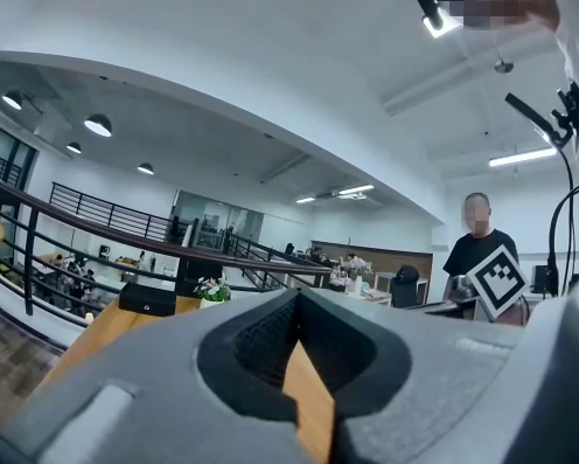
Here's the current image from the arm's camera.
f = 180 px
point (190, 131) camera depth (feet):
13.0
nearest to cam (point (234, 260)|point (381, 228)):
point (234, 260)
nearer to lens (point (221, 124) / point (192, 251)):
point (192, 251)
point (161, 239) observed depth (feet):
19.1
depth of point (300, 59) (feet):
4.8
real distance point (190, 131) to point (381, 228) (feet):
20.3
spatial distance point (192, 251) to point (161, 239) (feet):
19.8
